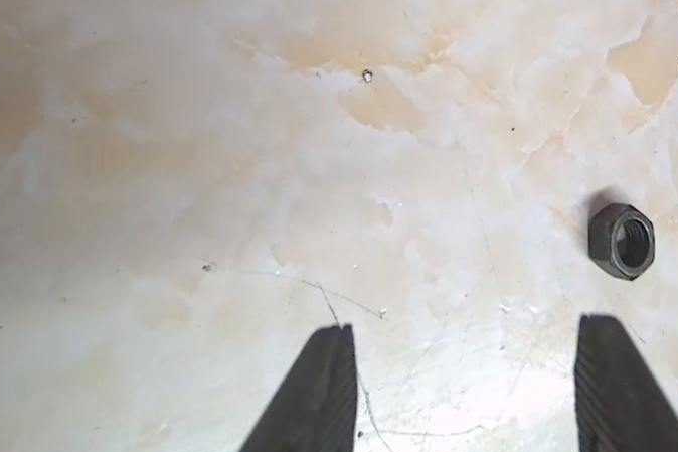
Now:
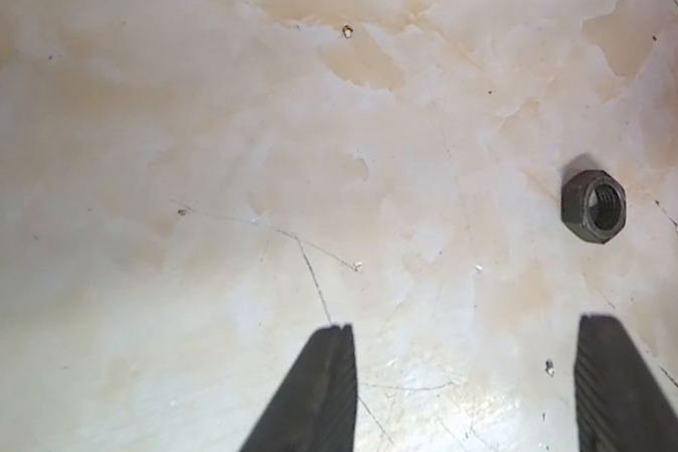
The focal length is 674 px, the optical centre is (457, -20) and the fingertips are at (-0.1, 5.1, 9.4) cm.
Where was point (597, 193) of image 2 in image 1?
[624, 228]
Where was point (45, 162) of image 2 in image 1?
[72, 225]
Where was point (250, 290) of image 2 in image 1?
[276, 342]
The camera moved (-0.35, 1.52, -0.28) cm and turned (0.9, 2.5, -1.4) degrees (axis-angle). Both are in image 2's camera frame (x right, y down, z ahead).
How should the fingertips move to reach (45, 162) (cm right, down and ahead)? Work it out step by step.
Same point in image 1: (72, 225)
Lens distortion: small, but non-square pixels can throw off triangulation
Depth ≈ 16.6 cm
Right of the camera ≈ -10.2 cm
Down from the camera ≈ 4.2 cm
From the fingertips = (right, down, depth) - fingertips = (-10.2, 4.2, 16.6) - (-0.1, 5.1, 9.4) = (-10.1, -0.9, 7.2) cm
Between the fingers? no
